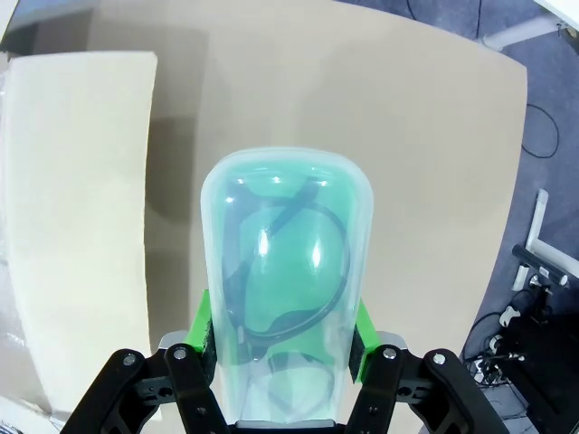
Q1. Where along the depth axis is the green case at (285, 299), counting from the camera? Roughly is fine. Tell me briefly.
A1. 116 mm.

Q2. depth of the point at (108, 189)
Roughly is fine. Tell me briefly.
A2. 206 mm.

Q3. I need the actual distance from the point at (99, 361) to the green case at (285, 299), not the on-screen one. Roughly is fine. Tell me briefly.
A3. roughly 233 mm

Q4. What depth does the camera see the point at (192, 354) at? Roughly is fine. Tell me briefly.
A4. Maybe 100 mm.

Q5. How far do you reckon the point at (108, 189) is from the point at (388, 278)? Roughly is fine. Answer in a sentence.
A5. I'd say 260 mm.

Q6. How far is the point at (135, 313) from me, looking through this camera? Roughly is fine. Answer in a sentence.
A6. I'd estimate 237 mm.

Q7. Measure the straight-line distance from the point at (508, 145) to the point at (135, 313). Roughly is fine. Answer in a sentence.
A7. I get 379 mm.

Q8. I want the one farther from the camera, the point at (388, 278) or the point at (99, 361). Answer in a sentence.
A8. I'd go with the point at (388, 278).

